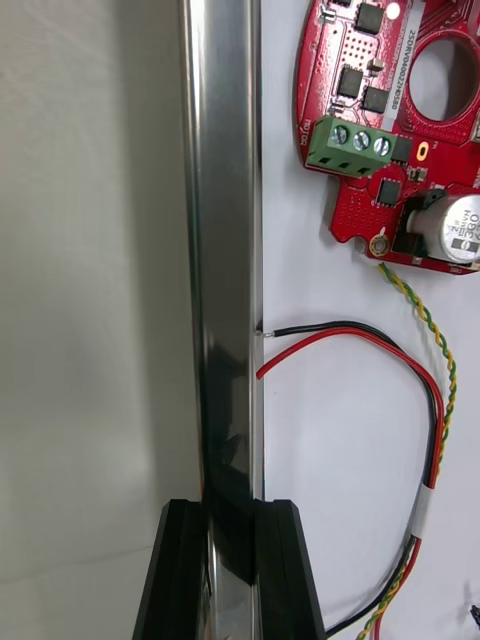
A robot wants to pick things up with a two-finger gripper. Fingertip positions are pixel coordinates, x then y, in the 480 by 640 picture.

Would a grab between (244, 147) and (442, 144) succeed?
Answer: Yes

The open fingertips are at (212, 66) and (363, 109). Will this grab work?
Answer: No

